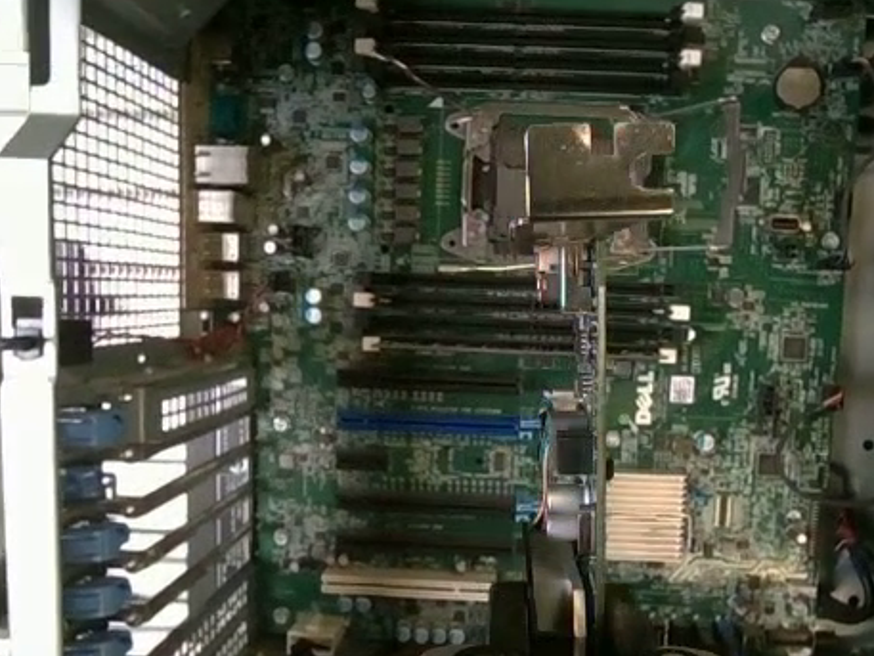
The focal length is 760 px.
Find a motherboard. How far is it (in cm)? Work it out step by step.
Position in the image: (433, 129)
Endpoints: (248, 314), (840, 324)
Span in pixels = sqrt((840 - 248)**2 + (324 - 314)**2) = 592 px
Actual span ~ 28.7 cm
Distance from the camera = focal length * actual span / span in pixels = 760 * 28.7 / 592 = 36.8 cm
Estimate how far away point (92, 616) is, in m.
0.258
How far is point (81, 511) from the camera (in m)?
0.258
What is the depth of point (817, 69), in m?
0.343
